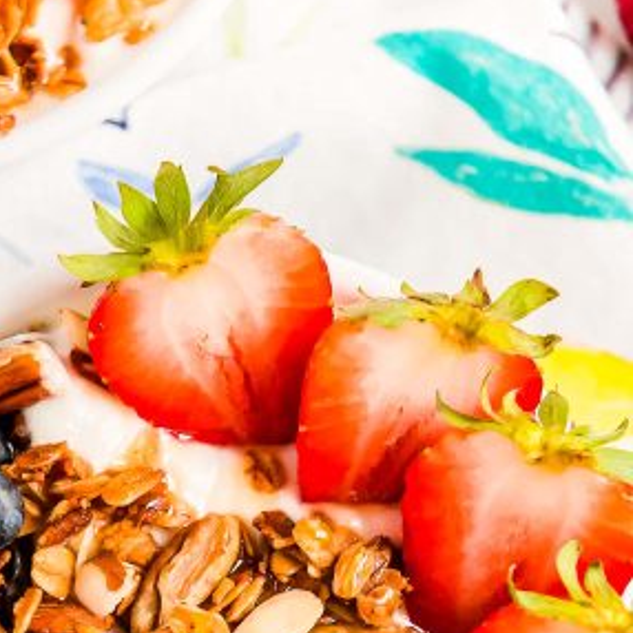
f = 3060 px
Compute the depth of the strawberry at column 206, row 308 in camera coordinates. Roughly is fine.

Approximately 40 cm

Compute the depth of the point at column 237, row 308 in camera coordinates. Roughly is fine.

Approximately 40 cm

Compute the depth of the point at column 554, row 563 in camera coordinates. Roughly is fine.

Approximately 40 cm

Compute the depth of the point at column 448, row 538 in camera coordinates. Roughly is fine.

Approximately 40 cm

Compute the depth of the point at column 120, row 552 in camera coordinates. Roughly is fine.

Approximately 40 cm

